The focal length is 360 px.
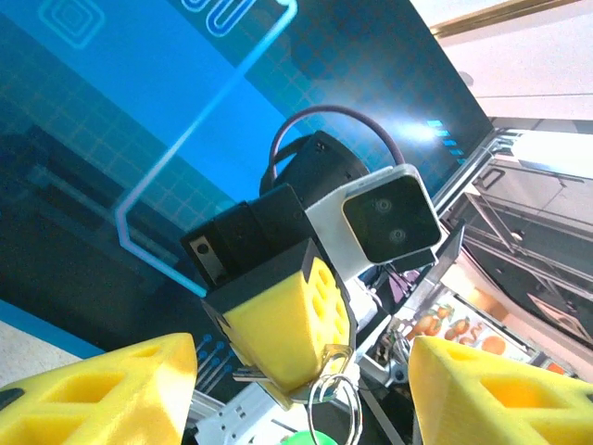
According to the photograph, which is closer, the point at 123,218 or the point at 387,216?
the point at 387,216

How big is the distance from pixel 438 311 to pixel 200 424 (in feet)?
12.409

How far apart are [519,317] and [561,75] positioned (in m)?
4.214

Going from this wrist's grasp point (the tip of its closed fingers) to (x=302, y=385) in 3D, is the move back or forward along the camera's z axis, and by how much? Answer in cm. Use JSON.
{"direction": "forward", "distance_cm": 2.8}

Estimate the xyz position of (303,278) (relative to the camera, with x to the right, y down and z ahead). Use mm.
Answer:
(3, 22, 141)

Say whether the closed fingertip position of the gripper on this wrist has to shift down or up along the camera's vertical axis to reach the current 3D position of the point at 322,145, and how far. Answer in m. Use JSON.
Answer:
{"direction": "up", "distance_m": 0.090}

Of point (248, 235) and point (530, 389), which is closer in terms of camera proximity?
point (530, 389)

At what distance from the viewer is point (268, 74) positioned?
67.5cm

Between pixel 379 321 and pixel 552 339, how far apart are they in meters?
5.626

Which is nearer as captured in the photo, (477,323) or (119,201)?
(119,201)

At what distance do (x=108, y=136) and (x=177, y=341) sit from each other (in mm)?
649

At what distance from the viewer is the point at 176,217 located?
704 millimetres

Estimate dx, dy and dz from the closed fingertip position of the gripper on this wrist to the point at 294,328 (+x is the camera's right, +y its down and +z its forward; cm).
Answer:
(-0.2, 0.4, 3.6)

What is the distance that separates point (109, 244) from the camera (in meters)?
0.683

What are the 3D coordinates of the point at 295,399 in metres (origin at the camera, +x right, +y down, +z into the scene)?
(0.000, 0.059, 0.120)

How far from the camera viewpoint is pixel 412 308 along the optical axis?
77.0 cm

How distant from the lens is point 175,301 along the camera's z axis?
2.470ft

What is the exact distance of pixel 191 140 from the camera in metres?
0.671

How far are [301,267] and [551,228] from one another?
5424 millimetres

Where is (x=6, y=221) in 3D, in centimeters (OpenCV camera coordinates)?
(-50.7, -0.1, 62.3)

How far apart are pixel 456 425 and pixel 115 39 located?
27.75 inches

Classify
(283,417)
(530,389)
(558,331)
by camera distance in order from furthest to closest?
(558,331)
(283,417)
(530,389)

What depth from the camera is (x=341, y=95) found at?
2.384ft

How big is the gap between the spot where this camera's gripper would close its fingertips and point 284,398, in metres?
0.040

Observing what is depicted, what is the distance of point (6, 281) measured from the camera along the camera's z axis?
0.651m

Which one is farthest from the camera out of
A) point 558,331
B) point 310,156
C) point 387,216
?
point 558,331

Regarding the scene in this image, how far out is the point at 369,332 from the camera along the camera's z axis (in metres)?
0.542
